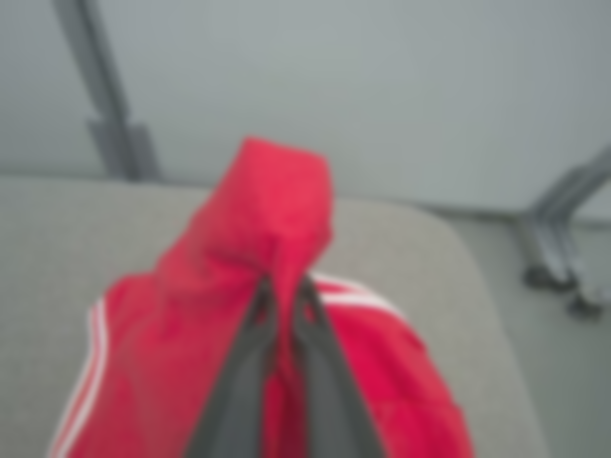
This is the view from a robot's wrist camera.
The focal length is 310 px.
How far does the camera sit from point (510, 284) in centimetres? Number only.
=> 78
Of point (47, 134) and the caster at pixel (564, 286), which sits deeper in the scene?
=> caster at pixel (564, 286)
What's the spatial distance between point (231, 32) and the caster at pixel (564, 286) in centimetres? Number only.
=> 89
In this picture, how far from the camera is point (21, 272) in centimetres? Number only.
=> 23
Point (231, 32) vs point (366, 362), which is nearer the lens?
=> point (366, 362)
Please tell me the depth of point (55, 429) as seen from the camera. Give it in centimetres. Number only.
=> 17
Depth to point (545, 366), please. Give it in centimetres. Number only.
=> 66
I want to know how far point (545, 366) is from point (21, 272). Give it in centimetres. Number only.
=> 89
